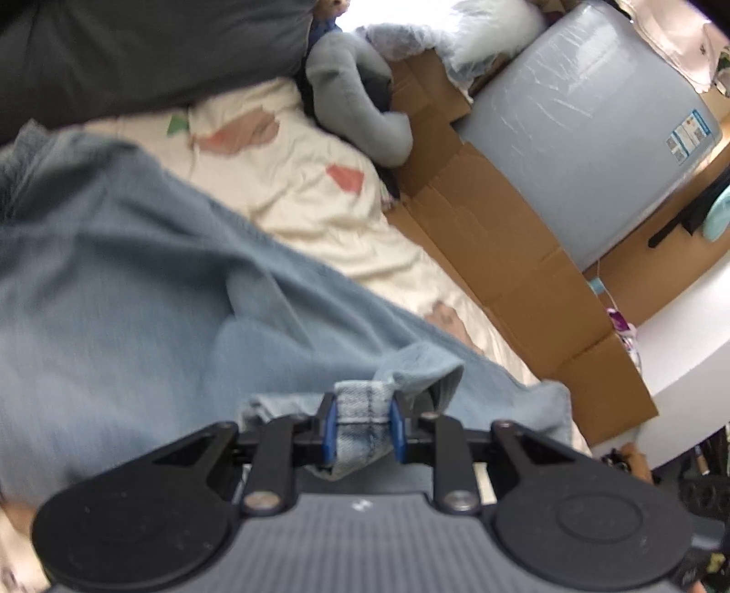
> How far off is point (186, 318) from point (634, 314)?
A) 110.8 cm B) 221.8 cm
A) 110.8 cm
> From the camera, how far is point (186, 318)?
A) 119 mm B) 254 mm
B) 254 mm
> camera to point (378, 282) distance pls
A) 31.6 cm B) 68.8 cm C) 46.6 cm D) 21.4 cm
C) 46.6 cm
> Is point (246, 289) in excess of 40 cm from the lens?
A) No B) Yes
A) No
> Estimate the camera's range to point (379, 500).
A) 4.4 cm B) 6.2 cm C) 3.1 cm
B) 6.2 cm
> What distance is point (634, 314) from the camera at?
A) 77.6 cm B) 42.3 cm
A) 77.6 cm
